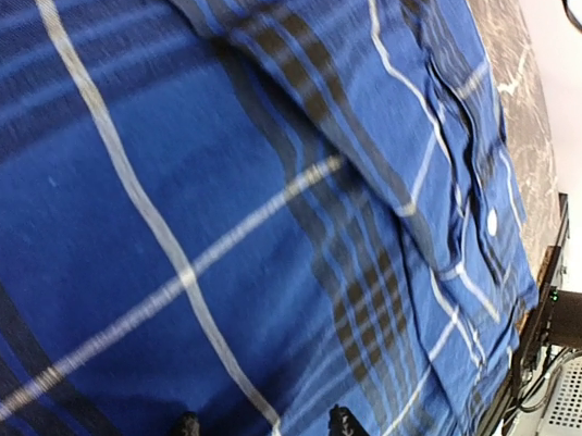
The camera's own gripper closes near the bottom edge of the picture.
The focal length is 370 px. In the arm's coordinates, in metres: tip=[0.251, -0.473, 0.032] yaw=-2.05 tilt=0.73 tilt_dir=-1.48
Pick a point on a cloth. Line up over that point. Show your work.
Cloth: pixel (219, 189)
Spot straight below the gripper: (247, 413)
Gap right in the picture ≈ -0.006 m
Gap up in the picture ≈ 0.064 m
Picture right, in the arm's axes = (cos(yaw), sin(yaw)) = (cos(-2.05), sin(-2.05)) = (-0.461, -0.887)
Picture up, in the arm's axes = (-sin(yaw), cos(yaw)) = (0.887, -0.461)
Move = gap right · picture right + gap up · picture up = -0.006 · (-0.461, -0.887) + 0.064 · (0.887, -0.461) = (0.060, -0.024) m
New position = tip + move = (0.251, -0.473) + (0.060, -0.024) = (0.311, -0.497) m
Distance to move = √(0.060² + (-0.024)²) = 0.065 m
Lined up already (within 0.02 m)? 0.065 ≥ 0.02, so no
